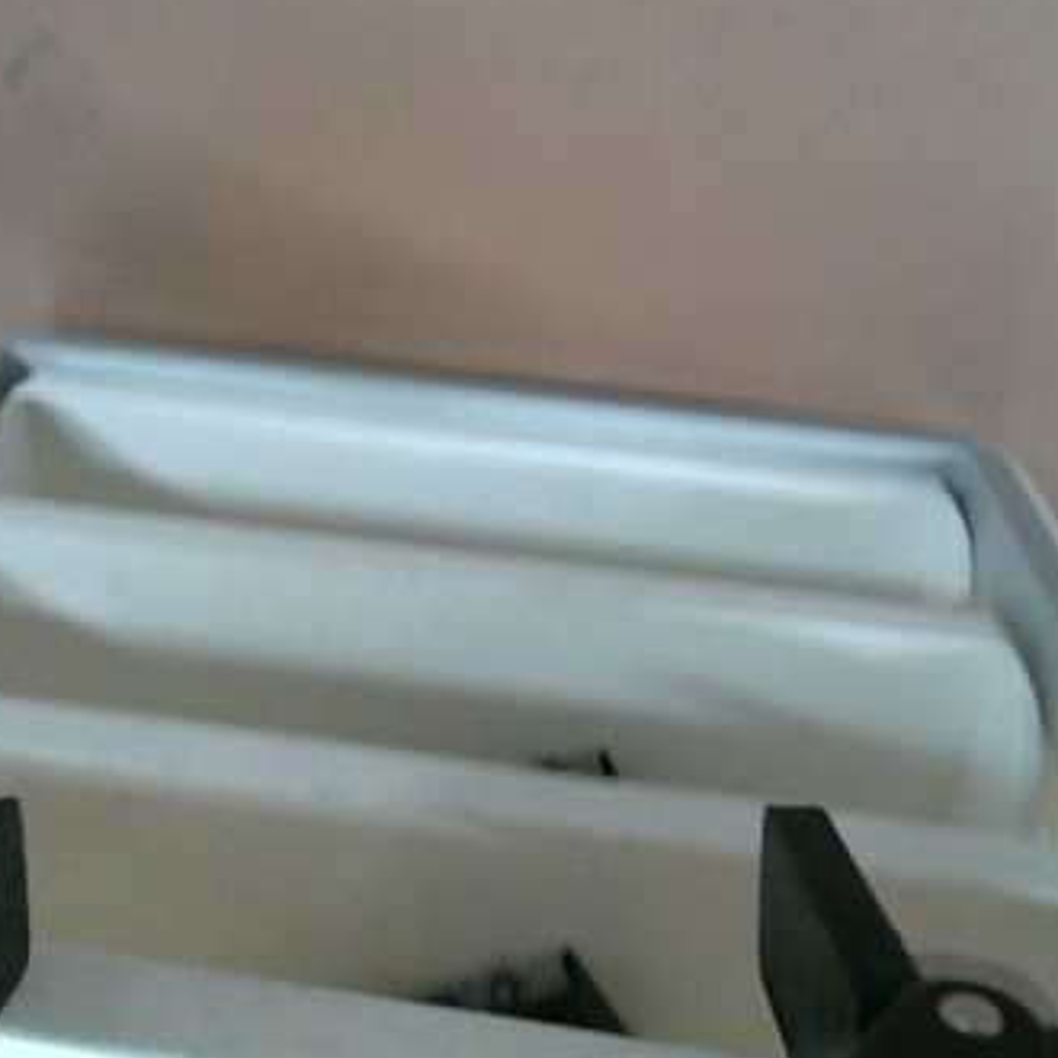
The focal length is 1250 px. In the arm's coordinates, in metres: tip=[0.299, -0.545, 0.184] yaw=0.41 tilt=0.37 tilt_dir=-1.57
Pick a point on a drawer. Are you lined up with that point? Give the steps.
Drawer: pixel (399, 828)
Going straight down, the gripper lands at: (541, 343)
Offset right in the image: about -0.009 m
Offset up in the image: about -0.028 m
Image right, in the arm's axes = (cos(yaw), sin(yaw)) = (cos(0.41), sin(0.41)) = (0.917, 0.399)
Image up, in the arm's axes = (-sin(yaw), cos(yaw)) = (-0.399, 0.917)
Move = offset right * image right + offset up * image up = -0.009 * (0.917, 0.399) + (-0.028) * (-0.399, 0.917) = (0.003, -0.029) m
Target = tip + move = (0.299, -0.545) + (0.003, -0.029) = (0.302, -0.574) m
Length of the move = sqrt(0.003^2 + (-0.029)^2) = 0.029 m
Lined up (within 0.02 m)? 0.029 >= 0.02, so no
